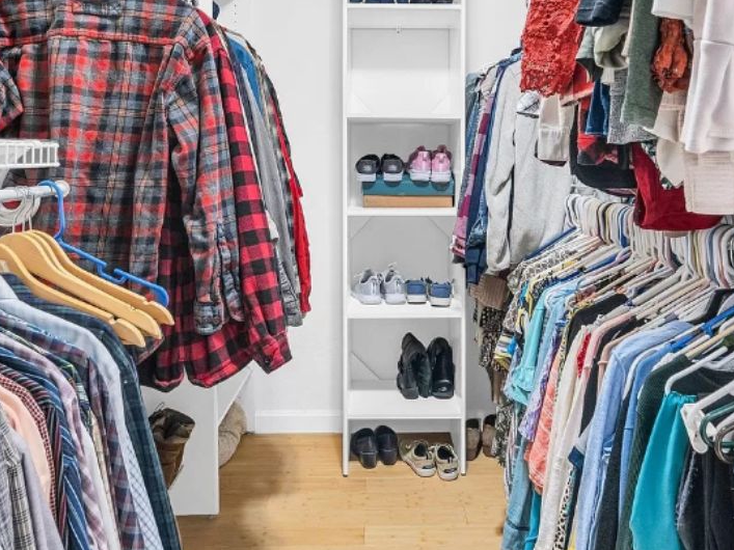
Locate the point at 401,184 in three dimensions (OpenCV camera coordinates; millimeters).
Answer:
(125, -331, 3016)

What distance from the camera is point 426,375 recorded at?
314 centimetres

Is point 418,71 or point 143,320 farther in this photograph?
point 418,71

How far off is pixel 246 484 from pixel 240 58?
1.50 metres

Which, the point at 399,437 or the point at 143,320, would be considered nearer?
the point at 143,320

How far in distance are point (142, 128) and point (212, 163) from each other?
162 mm

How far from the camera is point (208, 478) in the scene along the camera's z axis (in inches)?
95.8

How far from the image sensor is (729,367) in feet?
3.35

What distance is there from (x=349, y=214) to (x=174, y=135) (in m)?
1.44

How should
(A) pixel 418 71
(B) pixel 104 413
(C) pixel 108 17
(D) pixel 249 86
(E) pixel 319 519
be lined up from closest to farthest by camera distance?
(B) pixel 104 413, (C) pixel 108 17, (D) pixel 249 86, (E) pixel 319 519, (A) pixel 418 71

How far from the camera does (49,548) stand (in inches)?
31.0

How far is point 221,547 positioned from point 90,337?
1.51 m

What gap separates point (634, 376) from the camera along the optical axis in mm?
1125

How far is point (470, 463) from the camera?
308cm

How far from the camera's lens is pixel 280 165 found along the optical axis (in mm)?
2103

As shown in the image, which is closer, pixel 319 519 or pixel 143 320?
pixel 143 320

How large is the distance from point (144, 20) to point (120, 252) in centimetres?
46

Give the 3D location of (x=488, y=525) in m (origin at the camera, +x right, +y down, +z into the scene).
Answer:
(0.37, 0.76, 2.54)

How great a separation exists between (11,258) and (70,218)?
0.40m

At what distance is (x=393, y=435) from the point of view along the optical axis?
3140 mm

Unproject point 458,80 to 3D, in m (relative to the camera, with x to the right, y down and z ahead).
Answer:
(0.33, -0.70, 2.96)

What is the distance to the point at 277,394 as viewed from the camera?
341 cm

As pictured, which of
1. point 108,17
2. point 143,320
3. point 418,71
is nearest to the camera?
point 143,320
